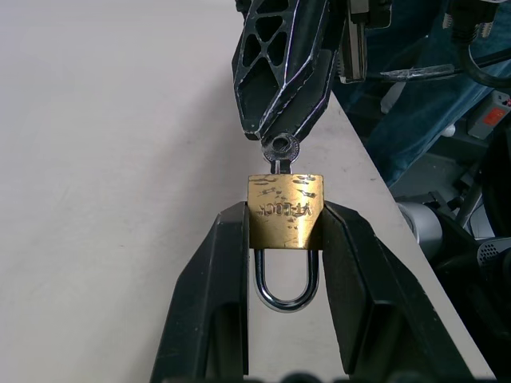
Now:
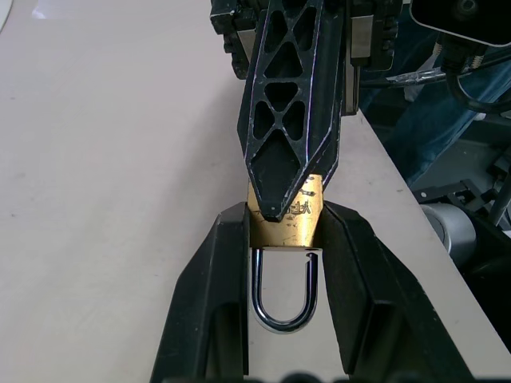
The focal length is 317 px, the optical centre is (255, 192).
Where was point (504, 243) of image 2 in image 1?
[467, 241]
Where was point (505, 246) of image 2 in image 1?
[469, 244]
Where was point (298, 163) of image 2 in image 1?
moved
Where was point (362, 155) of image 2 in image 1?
[339, 145]
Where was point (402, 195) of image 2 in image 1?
[374, 184]
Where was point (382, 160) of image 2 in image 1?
[358, 151]
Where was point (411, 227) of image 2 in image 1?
[382, 214]
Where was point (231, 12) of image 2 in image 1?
out of view
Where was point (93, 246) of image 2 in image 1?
[58, 213]
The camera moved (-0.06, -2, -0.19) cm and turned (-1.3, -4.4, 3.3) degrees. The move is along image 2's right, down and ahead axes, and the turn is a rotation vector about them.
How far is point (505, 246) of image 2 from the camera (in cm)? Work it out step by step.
In image 1: (469, 244)
Lens distortion: too large to triangulate
Estimated depth ≈ 29.1 cm
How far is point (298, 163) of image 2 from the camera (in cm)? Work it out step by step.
In image 1: it moved, so can't triangulate
Estimated depth ≈ 8.7 cm
